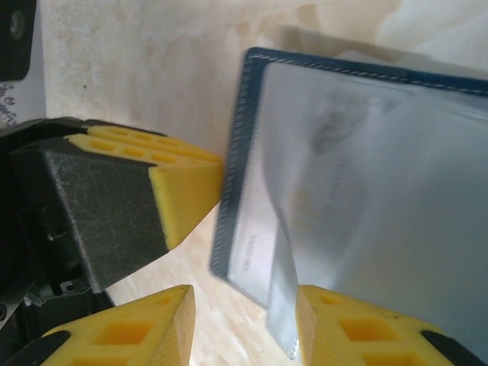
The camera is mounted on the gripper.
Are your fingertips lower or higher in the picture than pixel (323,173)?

Lower.

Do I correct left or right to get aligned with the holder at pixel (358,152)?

Right.

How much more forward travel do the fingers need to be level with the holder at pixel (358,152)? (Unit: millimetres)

19 mm.

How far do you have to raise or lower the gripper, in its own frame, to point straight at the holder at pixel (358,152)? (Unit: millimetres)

Up by 41 mm.

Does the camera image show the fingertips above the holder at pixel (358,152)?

No.

